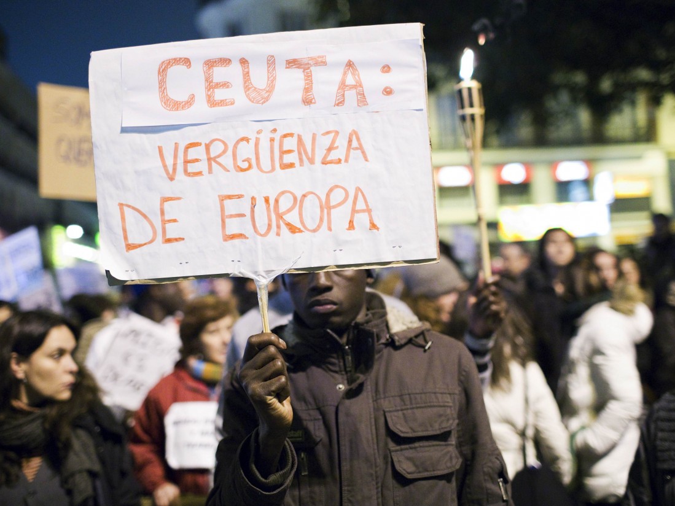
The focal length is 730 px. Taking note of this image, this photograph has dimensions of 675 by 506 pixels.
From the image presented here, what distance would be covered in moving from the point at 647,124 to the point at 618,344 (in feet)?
105

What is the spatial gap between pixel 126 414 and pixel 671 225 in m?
6.93

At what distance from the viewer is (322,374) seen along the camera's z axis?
2297 millimetres

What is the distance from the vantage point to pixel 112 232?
7.31 feet

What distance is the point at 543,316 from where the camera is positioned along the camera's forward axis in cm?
546

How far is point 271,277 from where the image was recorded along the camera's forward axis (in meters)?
2.15

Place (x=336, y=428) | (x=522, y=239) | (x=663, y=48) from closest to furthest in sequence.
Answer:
(x=336, y=428) → (x=663, y=48) → (x=522, y=239)

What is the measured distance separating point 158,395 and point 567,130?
1254 inches

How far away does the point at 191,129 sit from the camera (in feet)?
7.41

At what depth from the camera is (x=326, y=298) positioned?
2.35 metres

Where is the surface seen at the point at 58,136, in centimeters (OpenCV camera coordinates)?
(-235, -99, 613)

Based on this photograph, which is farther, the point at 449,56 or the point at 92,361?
the point at 449,56

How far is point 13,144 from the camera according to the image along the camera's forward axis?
2218cm

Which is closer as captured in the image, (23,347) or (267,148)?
(267,148)

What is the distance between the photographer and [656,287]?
6.36 m

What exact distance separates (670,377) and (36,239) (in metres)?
5.97

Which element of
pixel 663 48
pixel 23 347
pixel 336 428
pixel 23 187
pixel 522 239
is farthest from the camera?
pixel 522 239

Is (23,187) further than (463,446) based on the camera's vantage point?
Yes

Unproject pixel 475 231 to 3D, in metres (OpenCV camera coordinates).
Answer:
(5.48, -0.87, 29.15)

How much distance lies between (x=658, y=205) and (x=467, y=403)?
111 ft

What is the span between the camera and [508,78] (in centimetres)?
980

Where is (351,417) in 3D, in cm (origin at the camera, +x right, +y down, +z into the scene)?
(4, 50, 221)

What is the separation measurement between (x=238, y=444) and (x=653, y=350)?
12.9 feet
